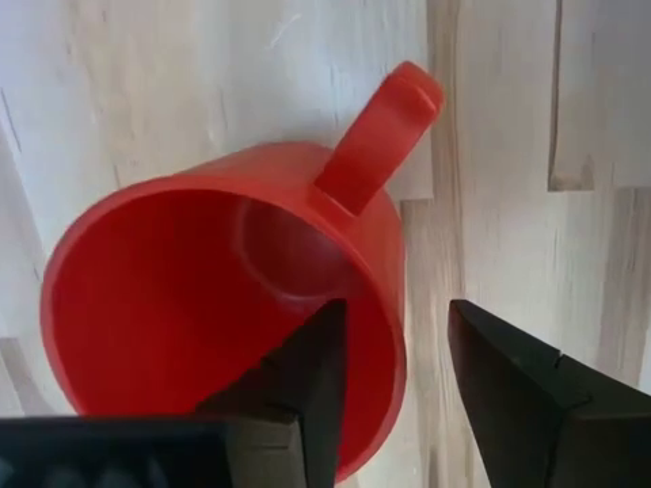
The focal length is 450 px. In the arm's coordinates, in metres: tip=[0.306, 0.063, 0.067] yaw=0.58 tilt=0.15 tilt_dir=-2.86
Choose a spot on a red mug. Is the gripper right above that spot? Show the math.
Red mug: pixel (204, 258)
Going straight down, the gripper lands at: (420, 227)
Gap right in the picture ~ -0.078 m
Gap up in the picture ~ -0.005 m
Picture right, in the arm's axes = (cos(yaw), sin(yaw)) = (cos(0.58), sin(0.58)) = (0.836, 0.548)
Picture up, in the arm's axes = (-sin(yaw), cos(yaw)) = (-0.548, 0.836)
Move = gap right * picture right + gap up * picture up = -0.078 * (0.836, 0.548) + (-0.005) * (-0.548, 0.836) = (-0.062, -0.047) m
Target = tip + move = (0.306, 0.063) + (-0.062, -0.047) = (0.244, 0.016) m
Distance to move = sqrt((-0.062)**2 + (-0.047)**2) = 0.078 m
Lined up (within 0.02 m)? 0.078 >= 0.02, so no
